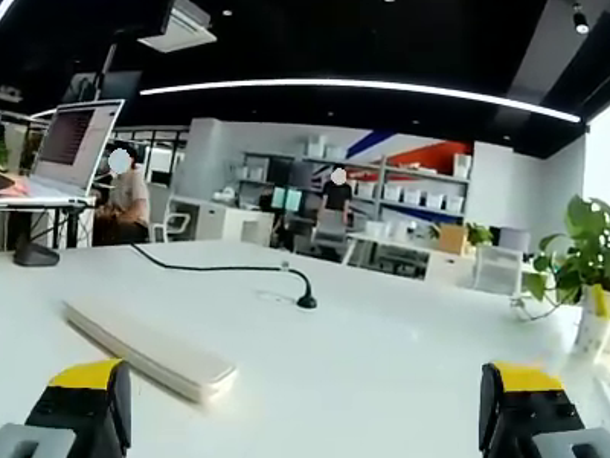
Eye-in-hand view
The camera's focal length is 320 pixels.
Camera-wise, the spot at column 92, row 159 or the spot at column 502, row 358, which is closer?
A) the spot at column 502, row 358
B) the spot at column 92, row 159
A
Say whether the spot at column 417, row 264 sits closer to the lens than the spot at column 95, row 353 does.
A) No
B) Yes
A
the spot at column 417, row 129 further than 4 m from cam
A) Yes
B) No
A
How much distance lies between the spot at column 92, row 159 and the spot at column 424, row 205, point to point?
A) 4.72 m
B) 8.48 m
A
